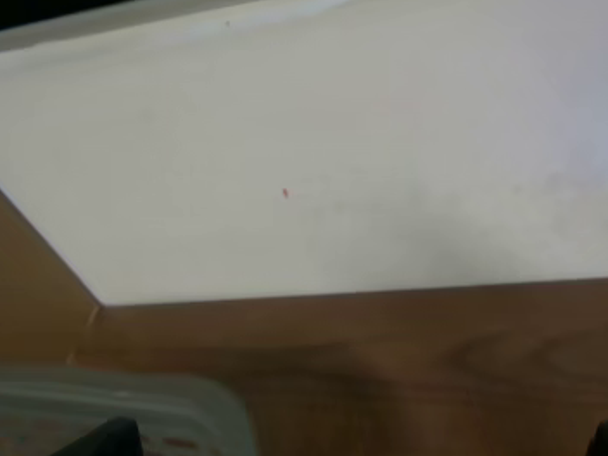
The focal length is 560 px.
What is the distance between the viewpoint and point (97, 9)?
563 millimetres

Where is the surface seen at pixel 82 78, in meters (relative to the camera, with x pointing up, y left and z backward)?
(0.144, 0.213, -0.572)

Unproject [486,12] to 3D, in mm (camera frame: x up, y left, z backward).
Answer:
(172, -147, -444)

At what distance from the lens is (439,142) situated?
0.535 meters

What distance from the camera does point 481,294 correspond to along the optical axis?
2.123 ft

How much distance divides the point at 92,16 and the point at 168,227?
0.801 ft

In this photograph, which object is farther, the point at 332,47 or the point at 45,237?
the point at 45,237

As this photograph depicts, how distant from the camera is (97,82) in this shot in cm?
57.0

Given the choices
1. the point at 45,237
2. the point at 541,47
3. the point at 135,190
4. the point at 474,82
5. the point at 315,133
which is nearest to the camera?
the point at 541,47

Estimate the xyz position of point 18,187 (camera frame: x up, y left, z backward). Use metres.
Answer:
(0.047, 0.335, -0.698)

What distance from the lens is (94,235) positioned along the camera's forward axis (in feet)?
2.414

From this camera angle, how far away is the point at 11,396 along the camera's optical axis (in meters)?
0.372

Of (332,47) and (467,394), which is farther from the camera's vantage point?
(467,394)

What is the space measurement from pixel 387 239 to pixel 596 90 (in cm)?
26.7

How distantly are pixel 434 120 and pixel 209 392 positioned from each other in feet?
1.090

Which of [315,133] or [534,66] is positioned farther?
[315,133]

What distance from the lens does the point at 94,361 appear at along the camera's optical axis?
0.766 meters

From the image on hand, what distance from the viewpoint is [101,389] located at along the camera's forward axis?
33.7 cm

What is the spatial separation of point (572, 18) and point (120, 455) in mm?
462

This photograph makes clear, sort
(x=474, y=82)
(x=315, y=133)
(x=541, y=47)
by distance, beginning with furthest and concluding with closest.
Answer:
(x=315, y=133) > (x=474, y=82) > (x=541, y=47)

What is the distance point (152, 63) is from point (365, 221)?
268mm

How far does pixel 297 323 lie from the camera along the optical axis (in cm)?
70.4

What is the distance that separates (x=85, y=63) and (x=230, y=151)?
0.156m
